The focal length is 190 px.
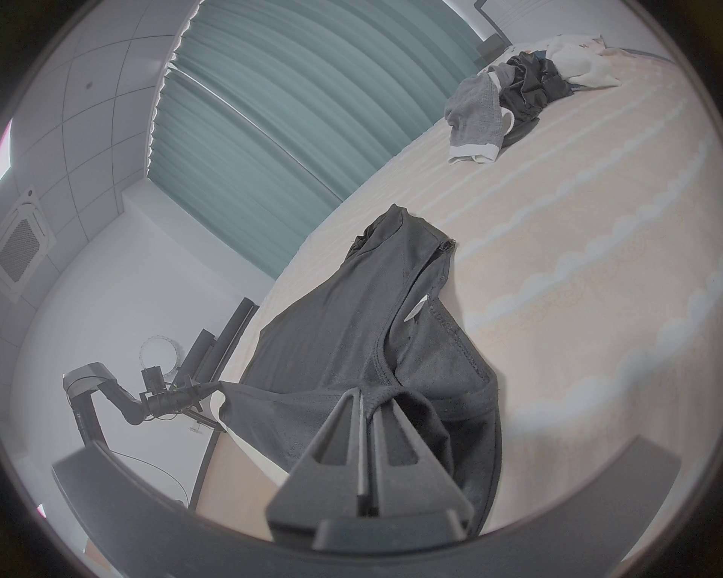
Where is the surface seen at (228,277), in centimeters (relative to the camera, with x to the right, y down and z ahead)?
(-175.3, -14.4, 229.2)

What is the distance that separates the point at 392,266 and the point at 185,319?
109.21 inches

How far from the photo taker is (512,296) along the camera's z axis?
116 mm

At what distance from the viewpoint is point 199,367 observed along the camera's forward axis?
5.766 feet

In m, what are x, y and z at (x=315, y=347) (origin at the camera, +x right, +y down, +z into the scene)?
(-0.067, 0.087, 0.279)

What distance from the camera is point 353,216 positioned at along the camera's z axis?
27.42 inches

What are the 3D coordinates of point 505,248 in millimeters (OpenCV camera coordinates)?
(123, -34, 141)

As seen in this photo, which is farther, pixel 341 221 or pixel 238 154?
pixel 238 154

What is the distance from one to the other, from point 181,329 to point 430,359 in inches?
112.08

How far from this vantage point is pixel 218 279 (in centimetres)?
221.4

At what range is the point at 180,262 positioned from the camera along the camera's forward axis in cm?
194.3

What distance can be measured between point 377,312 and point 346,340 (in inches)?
2.04

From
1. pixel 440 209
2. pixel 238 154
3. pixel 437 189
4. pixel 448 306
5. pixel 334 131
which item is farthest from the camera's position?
pixel 238 154

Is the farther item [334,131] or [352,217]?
[334,131]

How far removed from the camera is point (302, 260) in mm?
961

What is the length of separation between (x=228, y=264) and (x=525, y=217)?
2.92m

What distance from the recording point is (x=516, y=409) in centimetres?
7.6

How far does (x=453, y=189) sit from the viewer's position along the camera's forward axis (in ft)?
0.88

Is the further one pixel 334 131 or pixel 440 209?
pixel 334 131

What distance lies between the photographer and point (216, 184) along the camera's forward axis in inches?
65.36

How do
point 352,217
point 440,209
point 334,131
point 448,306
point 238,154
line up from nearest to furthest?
point 448,306, point 440,209, point 352,217, point 334,131, point 238,154

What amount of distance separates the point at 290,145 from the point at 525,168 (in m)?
1.73

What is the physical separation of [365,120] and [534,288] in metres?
1.51
